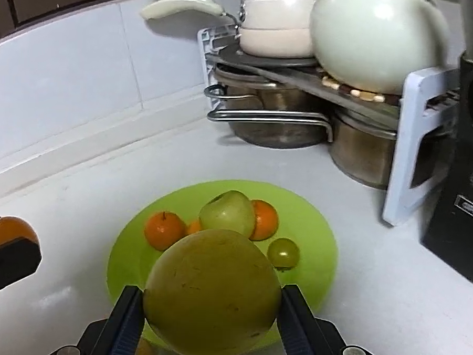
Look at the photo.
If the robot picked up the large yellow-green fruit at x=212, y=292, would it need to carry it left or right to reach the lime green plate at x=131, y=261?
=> left
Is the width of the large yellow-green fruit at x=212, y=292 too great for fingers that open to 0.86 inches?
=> Yep
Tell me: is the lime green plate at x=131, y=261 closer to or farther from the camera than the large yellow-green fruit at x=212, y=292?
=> farther
